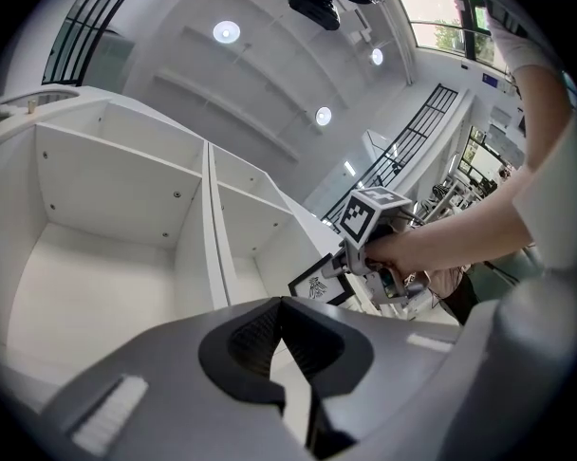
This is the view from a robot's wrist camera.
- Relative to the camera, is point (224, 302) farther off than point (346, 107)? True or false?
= False.
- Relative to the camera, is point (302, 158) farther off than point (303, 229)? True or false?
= True.
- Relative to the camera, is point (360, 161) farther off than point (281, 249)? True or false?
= True.
